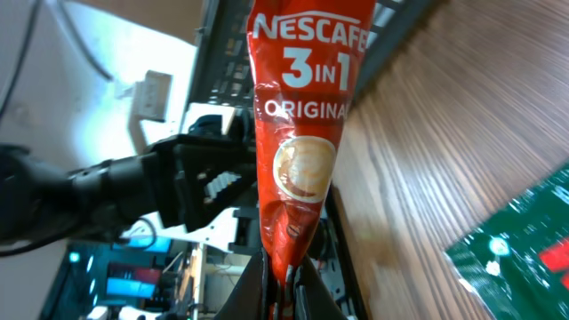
sensor-to-pixel column 303, row 56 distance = 7cm
pixel column 438, row 44 camera range = 36cm
pixel column 57, row 84 depth estimate = 250cm
depth at pixel column 129, row 189 = 24cm
pixel column 496, row 155 vs pixel column 309, row 147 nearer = pixel column 309, row 147
depth of pixel column 61, row 236 = 23cm
